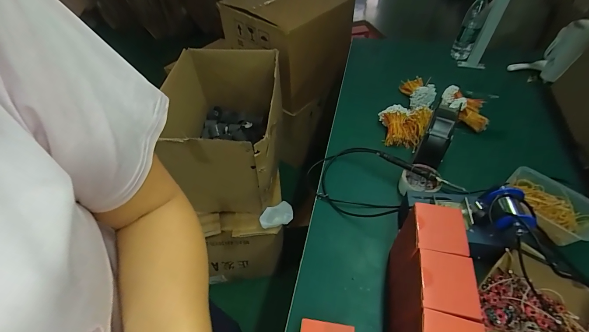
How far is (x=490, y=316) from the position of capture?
51.2 centimetres

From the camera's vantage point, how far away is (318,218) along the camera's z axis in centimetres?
70.7

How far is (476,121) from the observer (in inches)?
32.79

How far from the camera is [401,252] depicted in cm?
53.5

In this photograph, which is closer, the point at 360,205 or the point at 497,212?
the point at 497,212

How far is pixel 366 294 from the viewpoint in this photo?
1.872ft

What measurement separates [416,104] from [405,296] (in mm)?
640

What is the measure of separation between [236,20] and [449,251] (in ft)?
3.82

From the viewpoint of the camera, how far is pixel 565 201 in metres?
0.65

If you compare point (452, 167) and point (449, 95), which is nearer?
point (449, 95)

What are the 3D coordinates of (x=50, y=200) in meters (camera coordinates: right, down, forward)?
(-0.131, 0.019, 0.159)

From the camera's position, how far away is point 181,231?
0.967 ft

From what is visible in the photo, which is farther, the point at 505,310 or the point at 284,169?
the point at 284,169

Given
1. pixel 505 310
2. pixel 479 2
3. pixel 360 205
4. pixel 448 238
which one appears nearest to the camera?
pixel 448 238

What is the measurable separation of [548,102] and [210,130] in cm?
128.2

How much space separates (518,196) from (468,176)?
0.64m

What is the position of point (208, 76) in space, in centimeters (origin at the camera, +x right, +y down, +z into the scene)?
(-35.1, -36.5, 120.9)

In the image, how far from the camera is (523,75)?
40.22 inches

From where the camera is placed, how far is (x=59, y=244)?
0.16 metres

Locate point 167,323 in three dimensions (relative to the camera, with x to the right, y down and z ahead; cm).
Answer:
(-10.4, 12.9, 24.2)

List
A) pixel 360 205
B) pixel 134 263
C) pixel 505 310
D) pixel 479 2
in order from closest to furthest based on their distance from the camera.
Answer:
pixel 134 263 → pixel 505 310 → pixel 360 205 → pixel 479 2

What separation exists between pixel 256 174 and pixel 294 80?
753mm

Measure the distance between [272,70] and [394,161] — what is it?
60.8 cm
